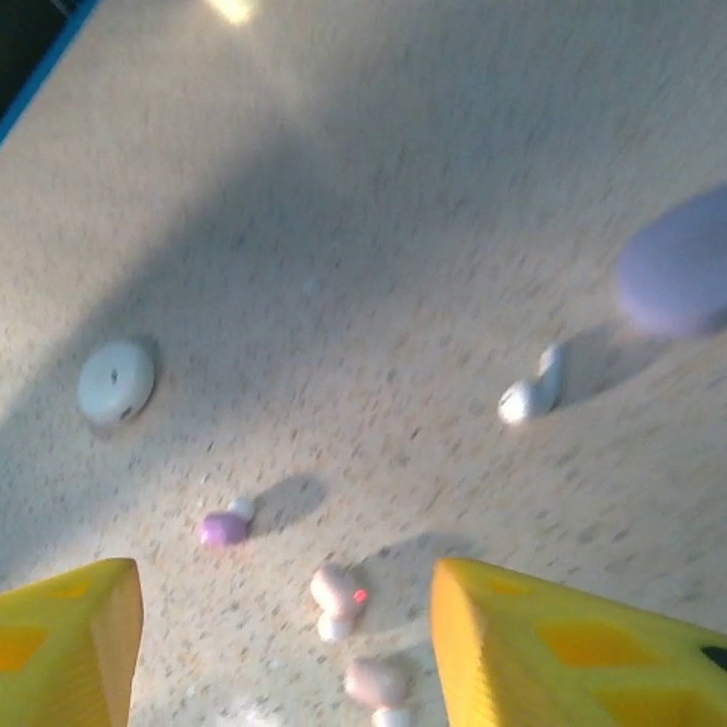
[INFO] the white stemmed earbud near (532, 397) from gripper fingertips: 0.152 metres
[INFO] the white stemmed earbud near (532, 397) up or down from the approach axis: down
